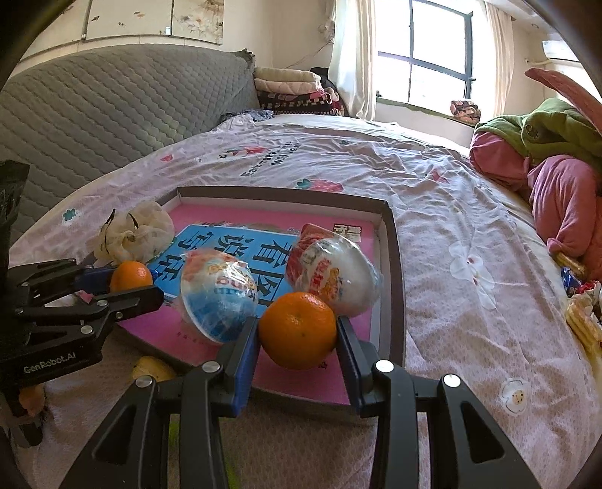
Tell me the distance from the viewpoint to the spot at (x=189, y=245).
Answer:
roughly 235 mm
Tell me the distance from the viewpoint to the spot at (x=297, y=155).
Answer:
roughly 478 mm
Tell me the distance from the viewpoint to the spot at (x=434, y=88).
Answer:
roughly 2045 mm
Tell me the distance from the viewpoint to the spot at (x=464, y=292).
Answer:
roughly 172 mm
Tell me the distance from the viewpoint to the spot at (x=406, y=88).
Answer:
roughly 2196 mm
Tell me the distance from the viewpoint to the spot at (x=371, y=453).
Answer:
roughly 88 mm
